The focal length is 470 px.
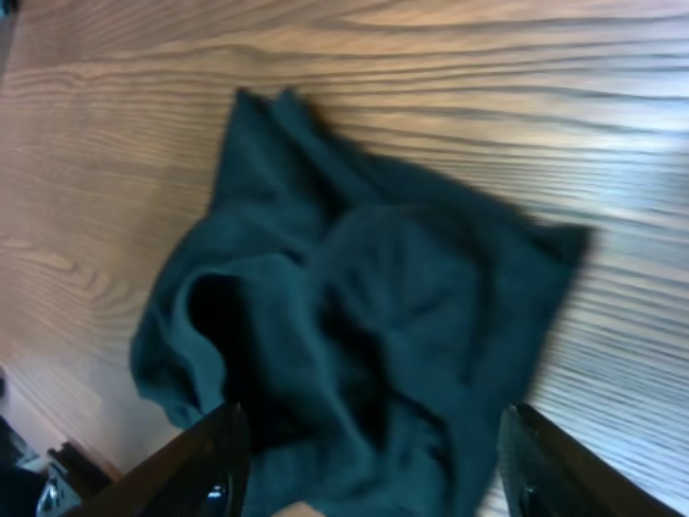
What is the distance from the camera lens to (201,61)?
26.9 cm

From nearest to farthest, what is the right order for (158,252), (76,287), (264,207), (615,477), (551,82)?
(615,477)
(551,82)
(264,207)
(158,252)
(76,287)

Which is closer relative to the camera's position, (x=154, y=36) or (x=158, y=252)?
(x=154, y=36)

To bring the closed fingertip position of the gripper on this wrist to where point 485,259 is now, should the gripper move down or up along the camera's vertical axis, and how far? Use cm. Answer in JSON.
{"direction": "up", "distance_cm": 3.4}

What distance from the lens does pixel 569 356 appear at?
0.538 ft

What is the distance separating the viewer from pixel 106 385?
1.375 feet

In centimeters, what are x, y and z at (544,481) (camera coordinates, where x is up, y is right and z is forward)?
(-3.5, 3.1, 7.0)

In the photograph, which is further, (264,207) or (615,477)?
(264,207)

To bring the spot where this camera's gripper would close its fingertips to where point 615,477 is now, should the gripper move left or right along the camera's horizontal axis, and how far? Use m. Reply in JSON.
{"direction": "right", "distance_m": 0.031}

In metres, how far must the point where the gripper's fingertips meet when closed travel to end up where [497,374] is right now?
0.093

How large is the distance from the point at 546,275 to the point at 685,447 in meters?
0.071

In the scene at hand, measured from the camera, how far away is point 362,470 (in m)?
0.203

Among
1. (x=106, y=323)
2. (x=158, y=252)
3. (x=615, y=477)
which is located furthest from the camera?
(x=106, y=323)

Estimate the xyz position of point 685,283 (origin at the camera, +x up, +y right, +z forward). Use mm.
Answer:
(-8, 106, 138)

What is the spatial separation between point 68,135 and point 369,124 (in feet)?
0.994

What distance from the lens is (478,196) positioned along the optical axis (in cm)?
17.6

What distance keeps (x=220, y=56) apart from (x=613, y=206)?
214 millimetres

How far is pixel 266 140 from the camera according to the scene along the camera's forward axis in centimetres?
22.1

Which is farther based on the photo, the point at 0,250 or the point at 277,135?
the point at 0,250

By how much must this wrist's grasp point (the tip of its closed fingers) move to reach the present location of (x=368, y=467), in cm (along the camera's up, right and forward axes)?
(-5.6, 0.5, 10.6)

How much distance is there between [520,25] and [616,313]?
0.105 m

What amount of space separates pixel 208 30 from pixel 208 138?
0.058 m

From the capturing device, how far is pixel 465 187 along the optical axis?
0.179 m

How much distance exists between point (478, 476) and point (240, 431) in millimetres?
132

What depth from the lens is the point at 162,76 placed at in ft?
0.971

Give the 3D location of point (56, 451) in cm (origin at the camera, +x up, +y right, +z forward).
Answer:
(-20.0, -29.7, 49.9)

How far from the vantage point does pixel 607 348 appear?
0.509ft
